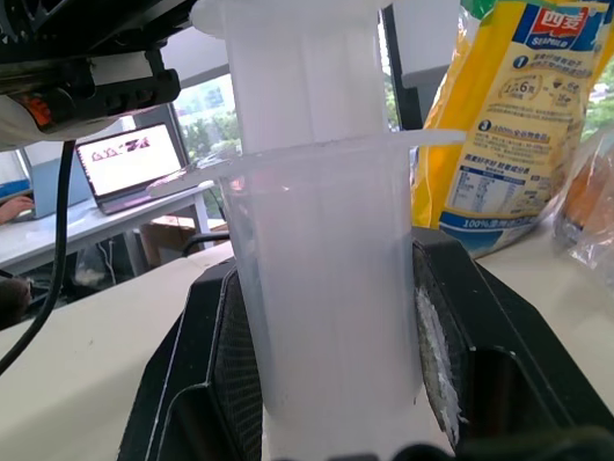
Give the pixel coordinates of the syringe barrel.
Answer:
(324, 263)

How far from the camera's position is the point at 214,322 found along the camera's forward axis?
0.227ft

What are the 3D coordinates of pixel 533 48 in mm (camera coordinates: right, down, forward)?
(140, -113, 290)

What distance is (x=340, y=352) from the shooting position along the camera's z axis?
0.078 m

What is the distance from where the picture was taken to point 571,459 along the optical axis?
0.054m

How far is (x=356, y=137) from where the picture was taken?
7.5 centimetres

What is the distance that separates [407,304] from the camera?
81 mm

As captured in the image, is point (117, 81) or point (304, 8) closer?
point (304, 8)

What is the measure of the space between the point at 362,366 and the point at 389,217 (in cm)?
2.6

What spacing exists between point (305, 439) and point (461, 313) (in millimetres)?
41

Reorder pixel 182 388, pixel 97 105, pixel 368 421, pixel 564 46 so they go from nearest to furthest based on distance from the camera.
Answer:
pixel 182 388 → pixel 368 421 → pixel 97 105 → pixel 564 46

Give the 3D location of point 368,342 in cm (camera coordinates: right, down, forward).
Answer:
(1.0, 1.9, 7.8)

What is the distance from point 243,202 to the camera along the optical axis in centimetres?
7.5

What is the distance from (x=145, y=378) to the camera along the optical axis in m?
0.062

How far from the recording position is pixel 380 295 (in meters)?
0.077

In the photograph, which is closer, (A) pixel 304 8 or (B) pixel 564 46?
(A) pixel 304 8

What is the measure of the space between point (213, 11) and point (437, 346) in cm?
6.5

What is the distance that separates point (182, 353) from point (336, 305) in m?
0.026
